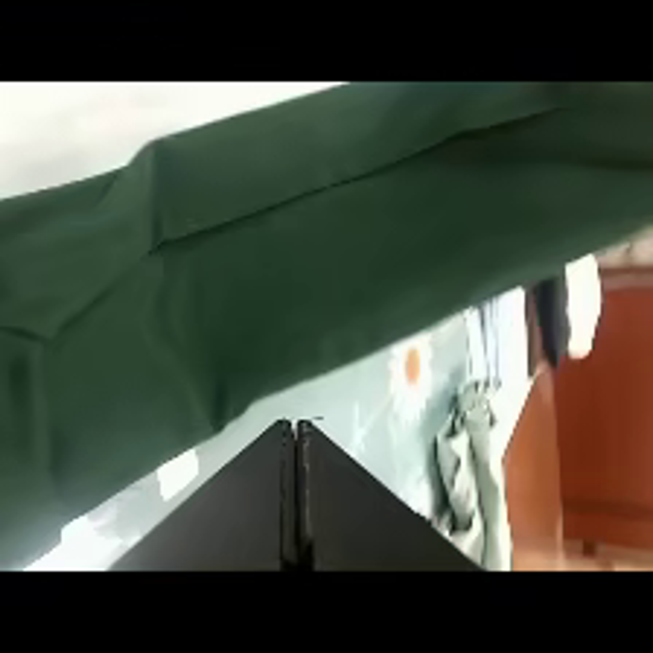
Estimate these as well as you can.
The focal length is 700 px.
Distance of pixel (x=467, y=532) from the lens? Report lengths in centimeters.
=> 83.9 cm
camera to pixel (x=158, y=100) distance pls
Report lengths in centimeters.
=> 37.6 cm
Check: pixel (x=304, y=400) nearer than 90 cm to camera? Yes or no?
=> yes
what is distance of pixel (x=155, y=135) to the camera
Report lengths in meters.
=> 0.375 m
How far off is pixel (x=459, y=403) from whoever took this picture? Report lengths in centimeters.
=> 86.0 cm
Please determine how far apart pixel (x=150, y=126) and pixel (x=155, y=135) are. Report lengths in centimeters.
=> 0.6 cm
